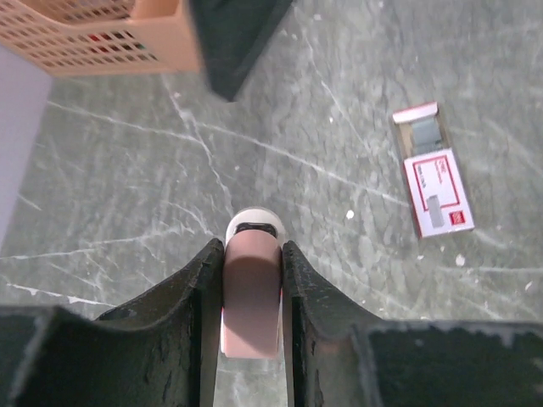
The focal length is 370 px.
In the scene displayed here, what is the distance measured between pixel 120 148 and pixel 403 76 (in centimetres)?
34.2

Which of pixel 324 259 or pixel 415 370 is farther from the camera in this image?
pixel 324 259

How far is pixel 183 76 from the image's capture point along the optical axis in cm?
45.7

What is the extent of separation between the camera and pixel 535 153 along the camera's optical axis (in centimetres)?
28.3

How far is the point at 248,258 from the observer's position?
0.126 m

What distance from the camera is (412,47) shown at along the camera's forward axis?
347 mm

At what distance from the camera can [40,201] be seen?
0.500 meters

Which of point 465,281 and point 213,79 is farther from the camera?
point 465,281

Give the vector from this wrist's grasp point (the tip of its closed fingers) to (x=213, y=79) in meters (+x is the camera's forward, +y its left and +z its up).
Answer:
(0.003, 0.017, 0.070)

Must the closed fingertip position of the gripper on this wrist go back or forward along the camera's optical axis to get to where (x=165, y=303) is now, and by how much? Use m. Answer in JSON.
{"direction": "back", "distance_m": 0.066}

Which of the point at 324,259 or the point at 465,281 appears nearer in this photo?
the point at 465,281

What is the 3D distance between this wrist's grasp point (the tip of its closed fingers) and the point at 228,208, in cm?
23.3

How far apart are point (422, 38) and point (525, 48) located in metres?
0.085

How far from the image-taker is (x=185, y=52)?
0.416m

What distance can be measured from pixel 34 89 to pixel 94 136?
15.2cm

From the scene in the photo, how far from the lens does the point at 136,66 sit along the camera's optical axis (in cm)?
48.3

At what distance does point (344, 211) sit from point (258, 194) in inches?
3.51

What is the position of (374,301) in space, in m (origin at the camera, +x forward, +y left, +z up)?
(0.299, -0.084, -0.080)

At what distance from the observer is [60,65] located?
532mm

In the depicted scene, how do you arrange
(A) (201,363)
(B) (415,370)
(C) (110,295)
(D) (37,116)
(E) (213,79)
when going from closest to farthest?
(B) (415,370) → (A) (201,363) → (E) (213,79) → (C) (110,295) → (D) (37,116)

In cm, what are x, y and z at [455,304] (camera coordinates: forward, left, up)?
(27.6, -13.9, -7.7)

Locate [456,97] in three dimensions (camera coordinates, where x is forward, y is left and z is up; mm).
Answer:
(319, -161, 93)

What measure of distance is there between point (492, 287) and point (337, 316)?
24.8 centimetres

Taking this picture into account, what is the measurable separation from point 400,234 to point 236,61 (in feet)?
0.705

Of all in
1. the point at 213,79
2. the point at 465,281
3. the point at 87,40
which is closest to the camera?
the point at 213,79

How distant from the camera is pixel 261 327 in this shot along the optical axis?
0.131 metres

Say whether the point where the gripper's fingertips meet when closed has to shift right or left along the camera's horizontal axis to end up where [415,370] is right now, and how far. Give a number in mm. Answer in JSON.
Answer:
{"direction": "right", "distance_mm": 19}
